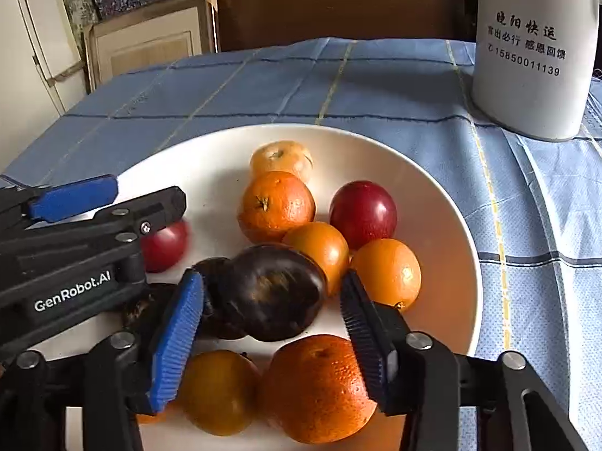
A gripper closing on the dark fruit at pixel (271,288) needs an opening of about 4.1cm.
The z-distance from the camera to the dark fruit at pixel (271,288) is 12.5cm.
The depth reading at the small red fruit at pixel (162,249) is 18.5cm.
